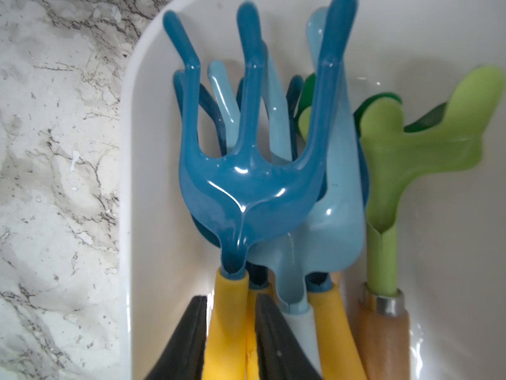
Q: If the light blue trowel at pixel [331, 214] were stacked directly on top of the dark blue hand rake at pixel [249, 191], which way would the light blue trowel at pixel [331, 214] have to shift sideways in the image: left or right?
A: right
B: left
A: B
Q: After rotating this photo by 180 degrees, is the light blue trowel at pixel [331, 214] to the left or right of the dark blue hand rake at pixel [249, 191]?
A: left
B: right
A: A
